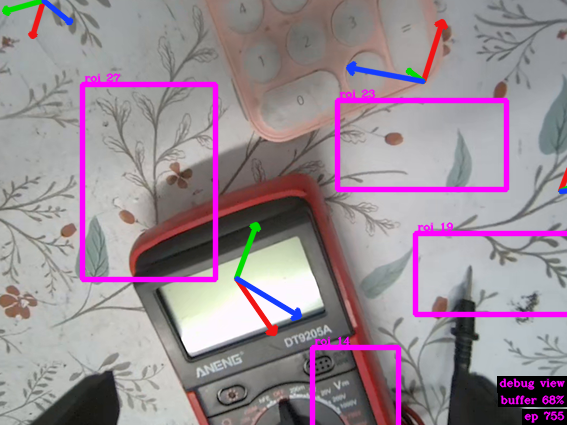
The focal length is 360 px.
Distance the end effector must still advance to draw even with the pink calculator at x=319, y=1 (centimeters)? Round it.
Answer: 11 centimetres
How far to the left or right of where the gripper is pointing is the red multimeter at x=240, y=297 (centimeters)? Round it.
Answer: Left by 2 centimetres
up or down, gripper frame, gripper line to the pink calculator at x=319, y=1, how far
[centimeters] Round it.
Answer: Up by 9 centimetres
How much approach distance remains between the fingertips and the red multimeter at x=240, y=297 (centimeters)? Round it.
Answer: 5 centimetres
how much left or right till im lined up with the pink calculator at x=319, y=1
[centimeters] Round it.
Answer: Right by 1 centimetre
